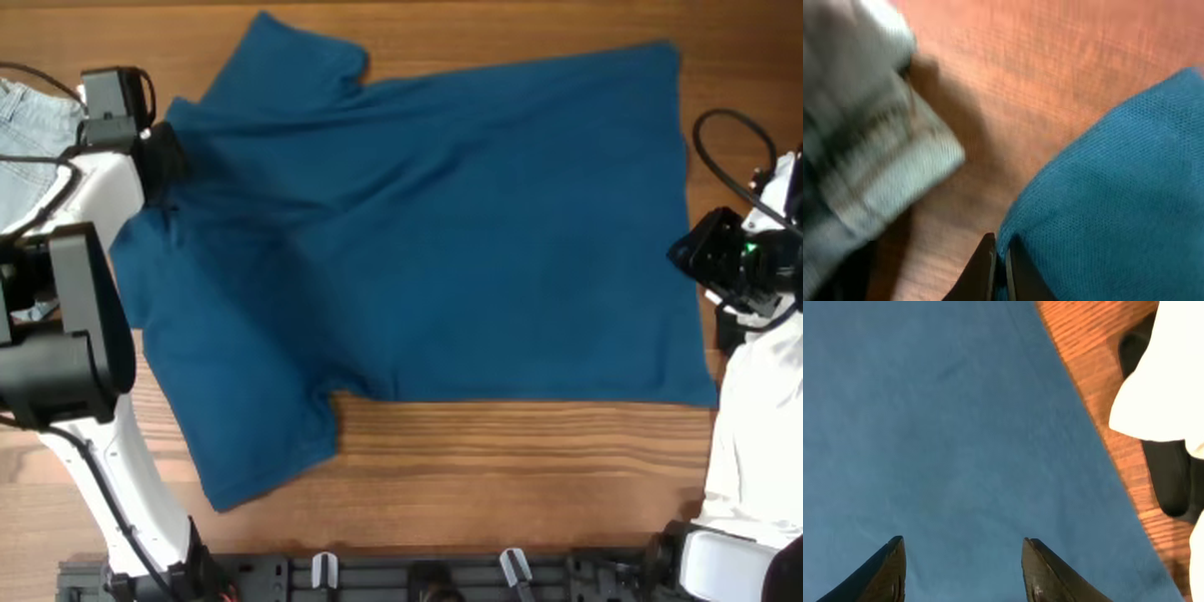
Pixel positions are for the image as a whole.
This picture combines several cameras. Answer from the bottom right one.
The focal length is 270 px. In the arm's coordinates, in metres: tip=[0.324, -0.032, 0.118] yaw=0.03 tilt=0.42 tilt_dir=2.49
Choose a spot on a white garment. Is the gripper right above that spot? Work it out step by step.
White garment: pixel (1173, 376)
Going straight down, the gripper lands at: (1024, 469)
Offset right in the picture ≈ 0.086 m
Offset up in the picture ≈ 0.066 m
Picture right, in the arm's axes = (cos(yaw), sin(yaw)) = (cos(0.03), sin(0.03)) = (1.000, 0.030)
Picture up, in the arm's axes = (-sin(yaw), cos(yaw)) = (-0.030, 1.000)
Move = offset right · picture right + offset up · picture up = 0.086 · (1.000, 0.030) + 0.066 · (-0.030, 1.000) = (0.084, 0.069) m
Target = tip + move = (0.324, -0.032) + (0.084, 0.069) = (0.408, 0.037) m
Distance to move = √(0.084² + 0.069²) = 0.109 m
Lined up (within 0.02 m)? 0.109 ≥ 0.02, so no
